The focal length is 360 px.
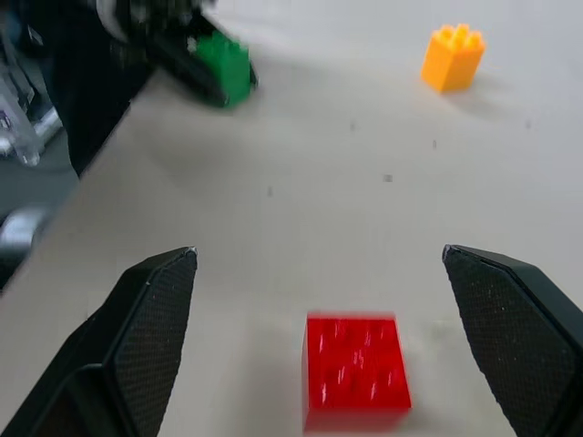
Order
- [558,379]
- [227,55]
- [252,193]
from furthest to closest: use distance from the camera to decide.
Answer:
[227,55] > [252,193] > [558,379]

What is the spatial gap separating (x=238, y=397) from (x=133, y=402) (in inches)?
2.94

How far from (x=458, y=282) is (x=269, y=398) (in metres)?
0.08

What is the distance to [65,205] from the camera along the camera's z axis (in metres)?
0.20

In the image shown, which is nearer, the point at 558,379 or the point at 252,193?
the point at 558,379

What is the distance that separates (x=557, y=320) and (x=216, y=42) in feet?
0.87

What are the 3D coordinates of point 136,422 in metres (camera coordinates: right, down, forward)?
(-0.027, 0.036, 0.063)

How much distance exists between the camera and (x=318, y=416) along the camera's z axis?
0.11 m

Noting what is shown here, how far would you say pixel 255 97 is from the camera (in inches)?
11.06

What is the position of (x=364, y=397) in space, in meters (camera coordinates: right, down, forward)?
(0.023, 0.053, 0.107)

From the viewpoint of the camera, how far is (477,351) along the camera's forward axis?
8.6cm

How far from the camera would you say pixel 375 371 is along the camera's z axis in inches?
4.35

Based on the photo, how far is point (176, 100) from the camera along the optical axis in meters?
0.28

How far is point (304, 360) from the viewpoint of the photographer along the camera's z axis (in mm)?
127

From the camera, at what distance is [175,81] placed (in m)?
0.29

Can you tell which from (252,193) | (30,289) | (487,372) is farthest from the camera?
(252,193)

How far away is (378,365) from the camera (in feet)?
0.37

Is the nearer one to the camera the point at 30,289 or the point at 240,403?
the point at 240,403

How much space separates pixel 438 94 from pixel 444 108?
0.02 meters

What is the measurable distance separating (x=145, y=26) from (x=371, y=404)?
0.27 metres

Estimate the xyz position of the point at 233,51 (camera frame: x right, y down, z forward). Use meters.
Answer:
(-0.039, -0.120, 0.255)

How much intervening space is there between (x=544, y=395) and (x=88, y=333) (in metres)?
0.08

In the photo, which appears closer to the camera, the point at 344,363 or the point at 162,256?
the point at 162,256
